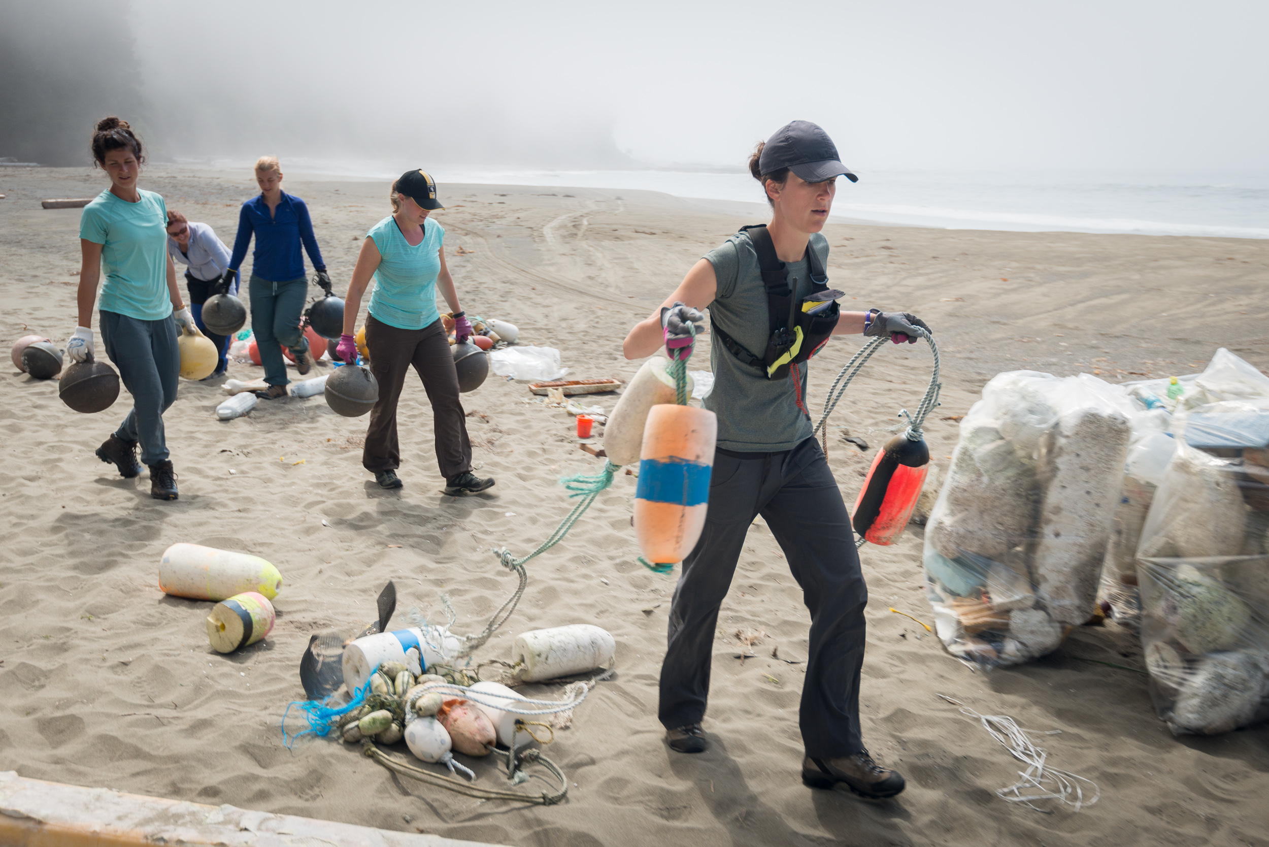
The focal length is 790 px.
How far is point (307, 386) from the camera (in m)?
7.172
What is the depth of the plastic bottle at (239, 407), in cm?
660.9
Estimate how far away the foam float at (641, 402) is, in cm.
248.6
